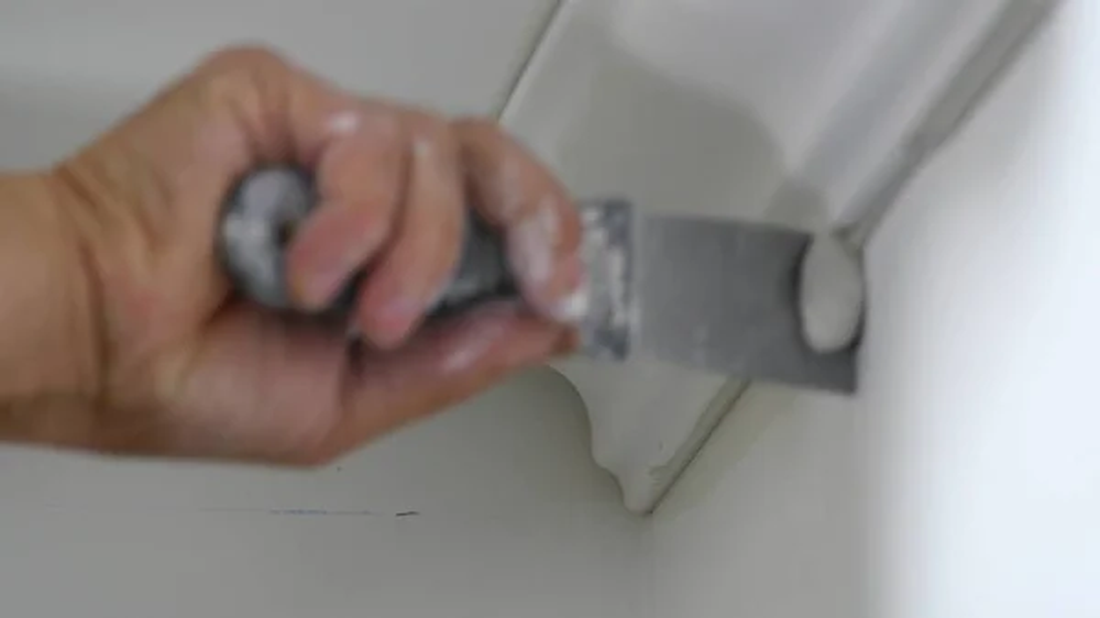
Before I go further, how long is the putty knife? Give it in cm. 19.0 centimetres.
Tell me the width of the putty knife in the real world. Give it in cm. 4.6 centimetres.
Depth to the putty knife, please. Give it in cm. 62.4 centimetres.
